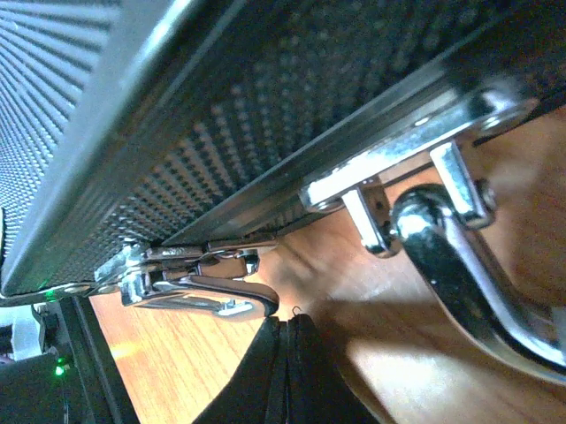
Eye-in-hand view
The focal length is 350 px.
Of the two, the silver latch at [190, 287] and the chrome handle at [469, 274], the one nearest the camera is the chrome handle.
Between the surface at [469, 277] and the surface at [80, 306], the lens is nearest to the surface at [469, 277].
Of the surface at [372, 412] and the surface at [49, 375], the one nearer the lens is the surface at [372, 412].
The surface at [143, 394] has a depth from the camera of 17.5 centimetres.
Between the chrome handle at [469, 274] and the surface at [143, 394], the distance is 18.2 centimetres.
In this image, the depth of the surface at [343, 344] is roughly 8.9 centimetres.
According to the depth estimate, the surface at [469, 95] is 4.5 centimetres from the camera.
